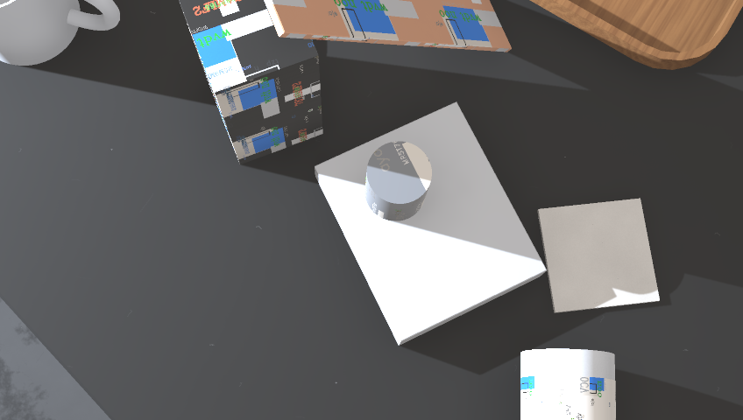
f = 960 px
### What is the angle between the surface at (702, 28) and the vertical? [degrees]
90°

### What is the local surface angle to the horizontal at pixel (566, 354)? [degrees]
14°

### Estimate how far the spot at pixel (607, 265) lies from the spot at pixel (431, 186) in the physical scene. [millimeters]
122 millimeters

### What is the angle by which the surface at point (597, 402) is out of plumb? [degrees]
66°

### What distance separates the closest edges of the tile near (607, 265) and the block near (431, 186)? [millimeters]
5 millimeters

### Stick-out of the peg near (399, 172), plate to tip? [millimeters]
42 millimeters

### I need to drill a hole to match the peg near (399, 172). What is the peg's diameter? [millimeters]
37 millimeters

